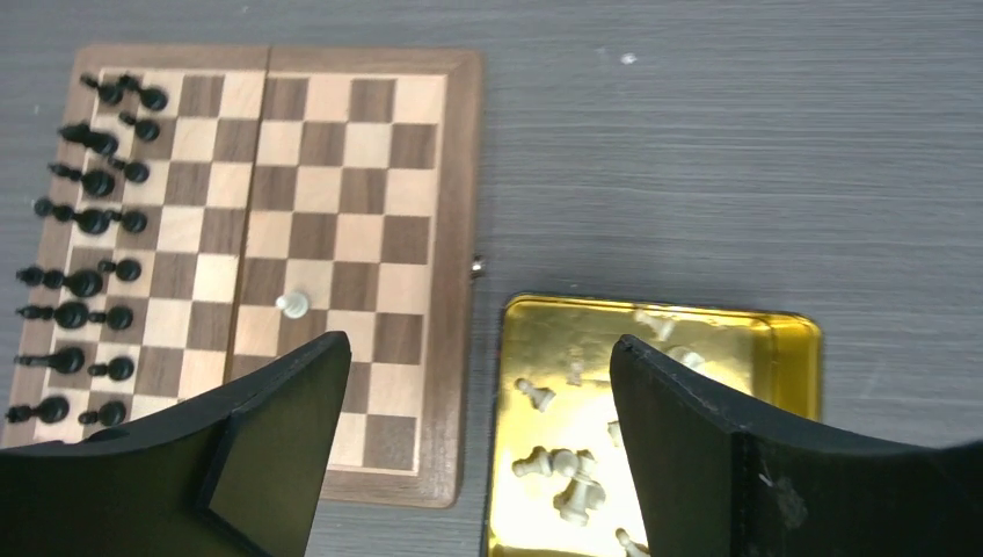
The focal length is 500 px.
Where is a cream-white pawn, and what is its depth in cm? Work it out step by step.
Pixel: (540, 395)
Endpoints: (516, 381), (548, 403)
Size in pixels = √((548 - 516)² + (403 - 381)²) = 39 px
Actual size ≈ 2.4 cm
Distance = focal length × actual size / size in pixels = 500 × 2.4 / 39 = 30.8 cm
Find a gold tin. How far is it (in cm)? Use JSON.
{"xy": [756, 347], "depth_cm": 31.0}
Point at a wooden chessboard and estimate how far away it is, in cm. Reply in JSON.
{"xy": [305, 196], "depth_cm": 32.1}
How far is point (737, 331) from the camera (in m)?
0.31
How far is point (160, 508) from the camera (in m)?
0.06
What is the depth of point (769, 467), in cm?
6.6
